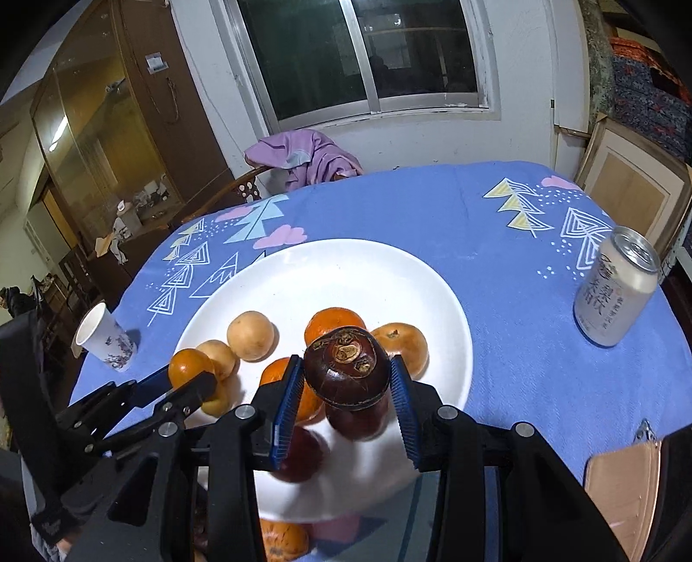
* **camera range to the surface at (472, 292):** 0.23 m
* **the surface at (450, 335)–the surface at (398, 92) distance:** 1.27 m
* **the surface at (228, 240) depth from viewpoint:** 0.42 m
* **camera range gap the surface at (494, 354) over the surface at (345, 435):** 0.04 m
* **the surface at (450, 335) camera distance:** 0.18 m
